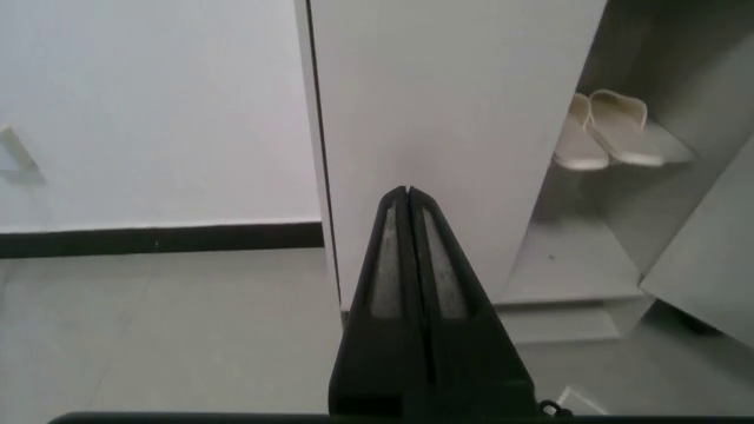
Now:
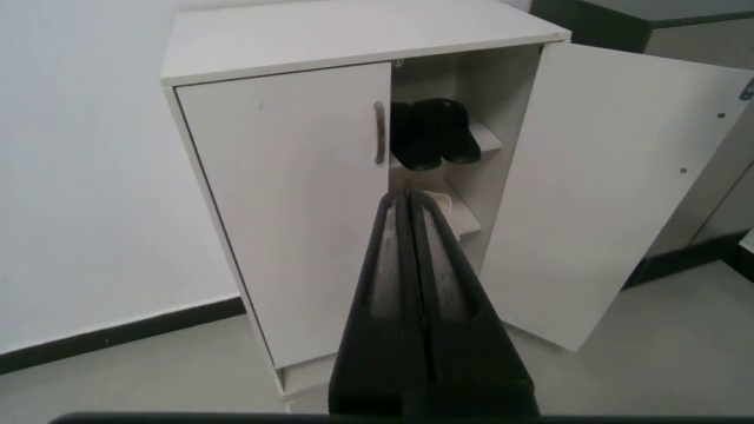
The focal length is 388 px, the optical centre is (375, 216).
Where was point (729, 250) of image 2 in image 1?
out of view
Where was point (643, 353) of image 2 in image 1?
out of view
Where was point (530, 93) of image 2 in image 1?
out of view
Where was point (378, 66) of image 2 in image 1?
out of view
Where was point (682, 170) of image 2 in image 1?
out of view
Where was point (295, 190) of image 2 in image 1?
out of view
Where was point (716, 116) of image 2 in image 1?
out of view
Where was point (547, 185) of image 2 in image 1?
out of view
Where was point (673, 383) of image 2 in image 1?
out of view
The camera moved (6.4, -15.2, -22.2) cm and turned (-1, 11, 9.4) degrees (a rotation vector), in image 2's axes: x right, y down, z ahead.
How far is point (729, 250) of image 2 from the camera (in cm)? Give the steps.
In image 1: out of view, so can't triangulate
Depth ≈ 109.3 cm
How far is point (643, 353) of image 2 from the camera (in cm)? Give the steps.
In image 1: out of view, so can't triangulate
Depth ≈ 87.7 cm
